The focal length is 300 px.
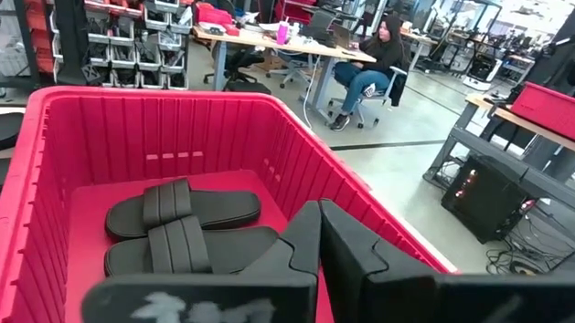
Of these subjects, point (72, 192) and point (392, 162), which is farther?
point (392, 162)

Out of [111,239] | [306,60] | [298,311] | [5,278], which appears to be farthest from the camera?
[306,60]

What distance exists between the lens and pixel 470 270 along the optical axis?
1892 mm

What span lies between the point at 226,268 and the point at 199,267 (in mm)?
53

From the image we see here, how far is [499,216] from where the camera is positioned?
2.10 m

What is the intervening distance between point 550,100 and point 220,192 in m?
2.21

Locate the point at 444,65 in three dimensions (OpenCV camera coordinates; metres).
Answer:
(3.286, -2.017, 6.123)

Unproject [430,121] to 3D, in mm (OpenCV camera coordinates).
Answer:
(2003, -559, 4127)

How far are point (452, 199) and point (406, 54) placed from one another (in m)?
1.77

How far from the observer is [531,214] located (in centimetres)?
221.9

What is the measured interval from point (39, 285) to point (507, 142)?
2.90m

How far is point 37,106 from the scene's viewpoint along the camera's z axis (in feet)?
1.40

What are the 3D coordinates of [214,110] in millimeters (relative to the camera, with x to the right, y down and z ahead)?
(-153, -106, 615)

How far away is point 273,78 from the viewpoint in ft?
13.07

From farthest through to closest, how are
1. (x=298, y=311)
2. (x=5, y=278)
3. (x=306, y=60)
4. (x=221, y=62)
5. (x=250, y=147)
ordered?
1. (x=306, y=60)
2. (x=221, y=62)
3. (x=250, y=147)
4. (x=5, y=278)
5. (x=298, y=311)

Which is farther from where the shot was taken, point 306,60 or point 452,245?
point 306,60

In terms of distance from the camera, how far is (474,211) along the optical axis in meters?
2.26

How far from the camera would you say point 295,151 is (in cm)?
58.0

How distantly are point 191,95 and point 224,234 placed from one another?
0.28 meters

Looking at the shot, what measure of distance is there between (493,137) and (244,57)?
2417mm

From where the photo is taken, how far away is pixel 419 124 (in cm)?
392.3

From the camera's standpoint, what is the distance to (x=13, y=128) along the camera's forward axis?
57.2 cm

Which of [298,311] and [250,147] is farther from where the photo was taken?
[250,147]
